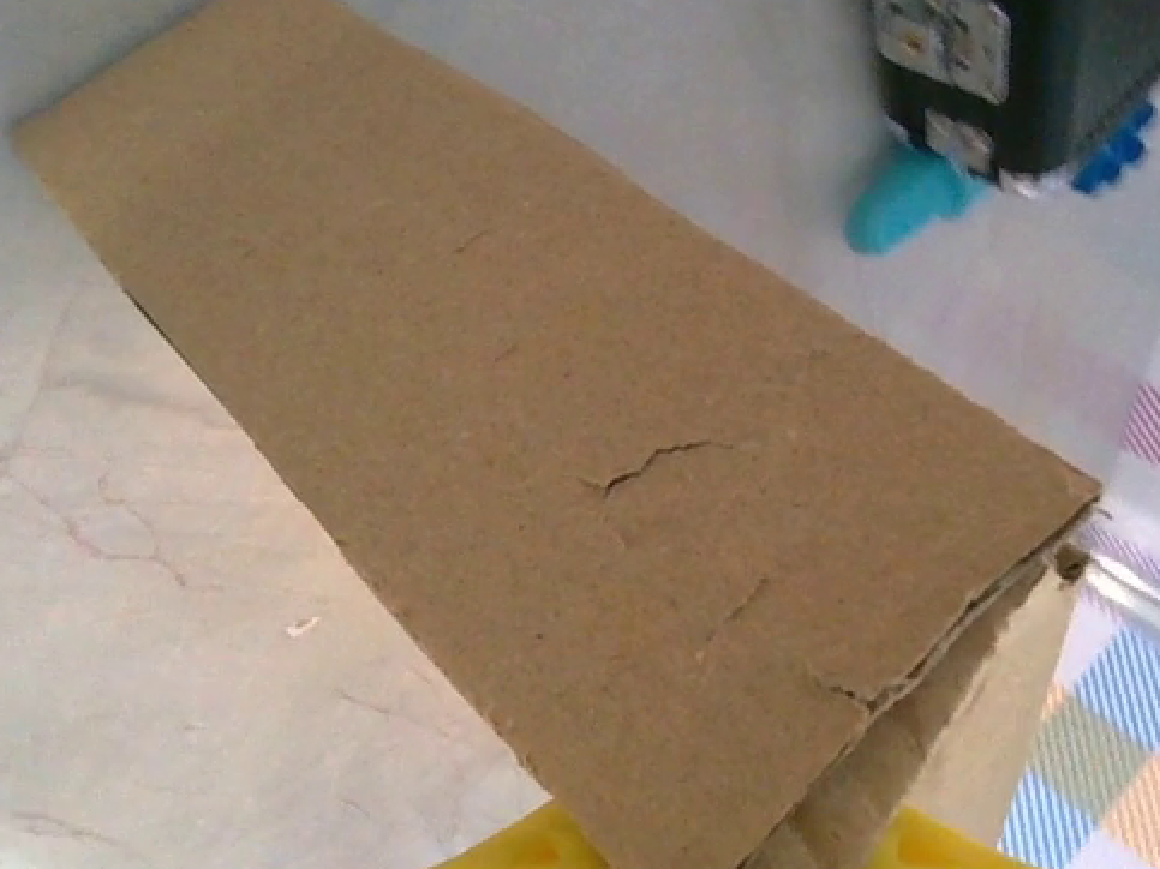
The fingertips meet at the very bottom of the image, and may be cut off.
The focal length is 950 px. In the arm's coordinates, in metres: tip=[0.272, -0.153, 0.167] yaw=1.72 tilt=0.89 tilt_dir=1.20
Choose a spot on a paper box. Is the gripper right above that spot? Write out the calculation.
Paper box: pixel (570, 430)
Going straight down, the gripper lands at: (85, 264)
Gap right in the picture ≈ 0.012 m
Gap up in the picture ≈ 0.028 m, after correcting for the viewing angle (in raw pixels, the point is below the landing spot)
Picture right, in the arm's axes = (cos(yaw), sin(yaw)) = (cos(1.72), sin(1.72)) = (-0.149, 0.989)
Picture up, in the arm's axes = (-sin(yaw), cos(yaw)) = (-0.989, -0.149)
Move = gap right · picture right + gap up · picture up = 0.012 · (-0.149, 0.989) + 0.028 · (-0.989, -0.149) = (-0.029, 0.008) m
New position = tip + move = (0.272, -0.153) + (-0.029, 0.008) = (0.243, -0.145) m
Distance to move = √((-0.029)² + 0.008²) = 0.030 m
Lined up (within 0.02 m)? 0.030 ≥ 0.02, so no
